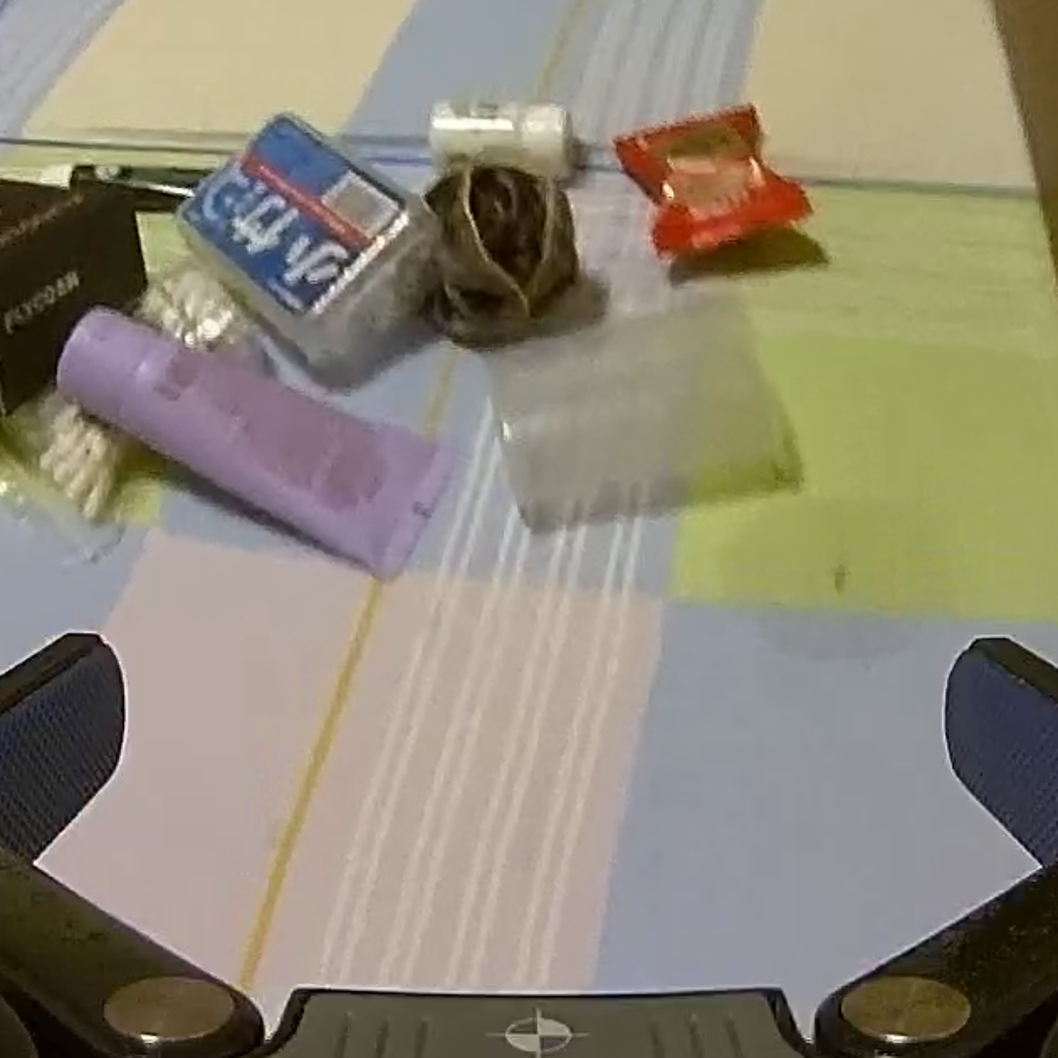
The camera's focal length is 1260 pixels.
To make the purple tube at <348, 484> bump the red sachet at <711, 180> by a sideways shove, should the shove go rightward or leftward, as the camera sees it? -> rightward
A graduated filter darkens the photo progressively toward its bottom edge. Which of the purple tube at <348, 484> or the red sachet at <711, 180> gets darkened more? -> the purple tube
